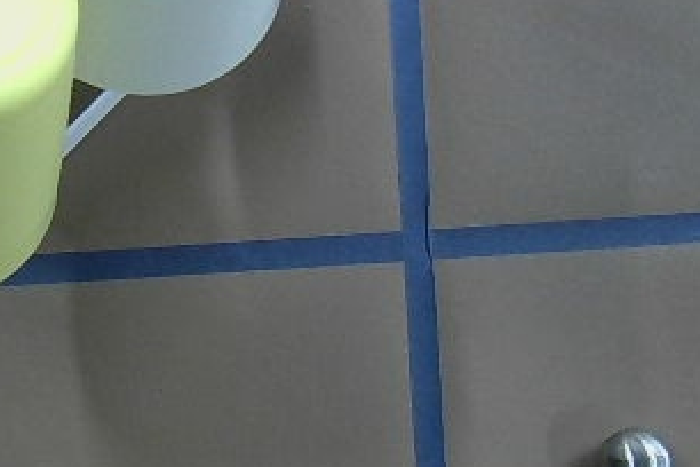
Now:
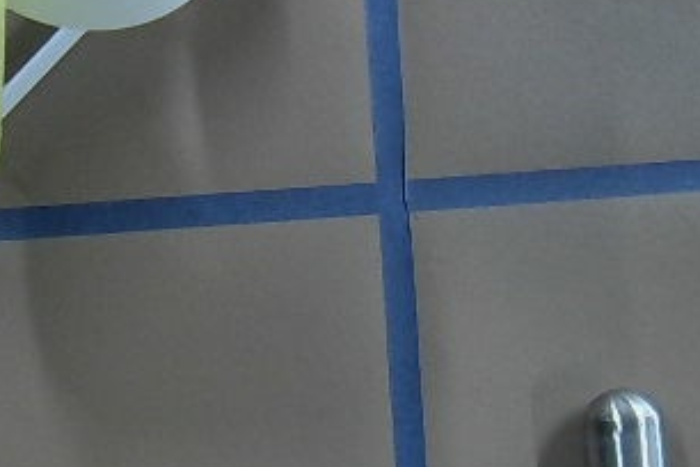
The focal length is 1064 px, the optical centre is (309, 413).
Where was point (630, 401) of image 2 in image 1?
[642, 440]
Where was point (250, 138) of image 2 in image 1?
[283, 189]
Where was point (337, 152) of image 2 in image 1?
[365, 203]
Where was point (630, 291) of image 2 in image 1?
[642, 336]
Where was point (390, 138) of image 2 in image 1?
[414, 190]
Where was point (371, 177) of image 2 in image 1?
[397, 227]
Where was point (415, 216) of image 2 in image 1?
[437, 263]
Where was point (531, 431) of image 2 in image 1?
out of view
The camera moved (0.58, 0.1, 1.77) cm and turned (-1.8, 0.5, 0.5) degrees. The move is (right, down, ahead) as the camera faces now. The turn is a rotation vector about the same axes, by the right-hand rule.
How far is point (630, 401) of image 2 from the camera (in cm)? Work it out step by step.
Match in image 1: (642, 440)
Lens distortion: small
Corrected for the turn = (642, 440) rotated by (1.8, -0.5, -0.5) degrees = (632, 404)
Shift in y = 404 - 401 = 3 px, too small to triangulate
Depth by eye ≈ 32.1 cm
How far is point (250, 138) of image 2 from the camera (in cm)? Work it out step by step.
Match in image 1: (283, 189)
Lens distortion: small
Corrected for the turn = (283, 189) rotated by (1.8, -0.5, -0.5) degrees = (271, 154)
Shift in x = 271 - 250 = 21 px
Pixels from centre = 271 - 309 = -38 px
Depth = (focal length · move right - pixels from centre · move ahead) / shift = (1064 · 0.58 - (-38) · 1.77) / 21 = (617.12 - (-67.26)) / 21 = 684.38 / 21 = 32.6 cm
